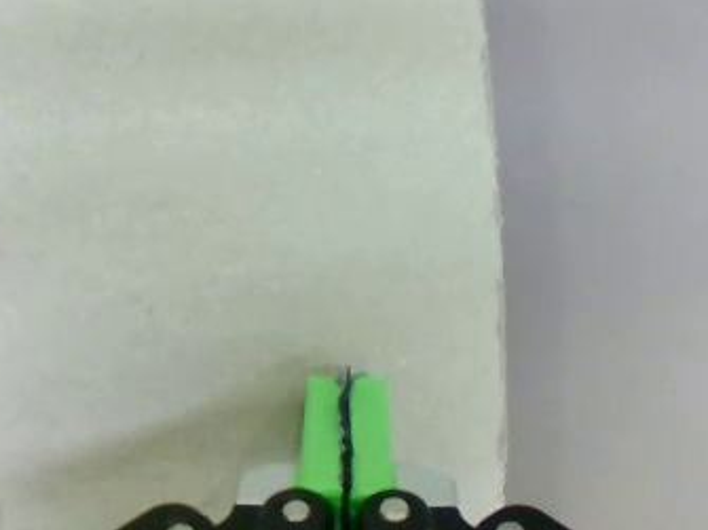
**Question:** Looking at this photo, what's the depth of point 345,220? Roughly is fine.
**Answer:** 13 cm.

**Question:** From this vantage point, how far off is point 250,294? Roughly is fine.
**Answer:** 13 cm.

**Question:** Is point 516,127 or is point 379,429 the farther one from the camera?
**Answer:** Point 516,127.

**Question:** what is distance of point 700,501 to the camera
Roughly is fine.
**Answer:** 27 cm.

